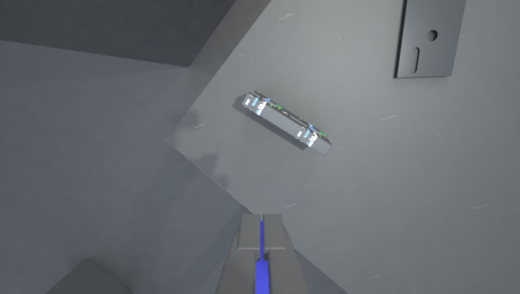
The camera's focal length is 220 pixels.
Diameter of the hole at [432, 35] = 16 mm
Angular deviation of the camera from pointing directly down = 18°
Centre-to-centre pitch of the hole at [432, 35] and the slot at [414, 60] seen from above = 40 mm
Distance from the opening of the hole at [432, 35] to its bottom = 8 mm
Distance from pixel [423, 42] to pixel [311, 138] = 232 mm
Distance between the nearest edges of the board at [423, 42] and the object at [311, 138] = 145 mm
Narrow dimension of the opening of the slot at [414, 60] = 11 mm
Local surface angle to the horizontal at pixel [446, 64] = 0°
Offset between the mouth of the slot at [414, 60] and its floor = 5 mm
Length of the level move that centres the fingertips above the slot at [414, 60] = 235 mm
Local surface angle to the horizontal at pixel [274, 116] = 0°
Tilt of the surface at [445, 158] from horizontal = 0°
